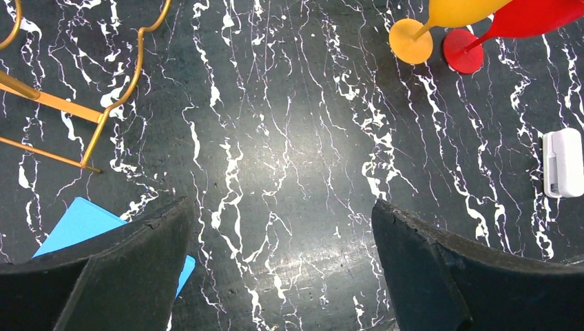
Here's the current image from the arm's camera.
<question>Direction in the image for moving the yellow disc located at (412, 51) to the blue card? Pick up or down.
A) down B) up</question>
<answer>A</answer>
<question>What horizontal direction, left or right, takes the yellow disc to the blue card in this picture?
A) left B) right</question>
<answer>A</answer>
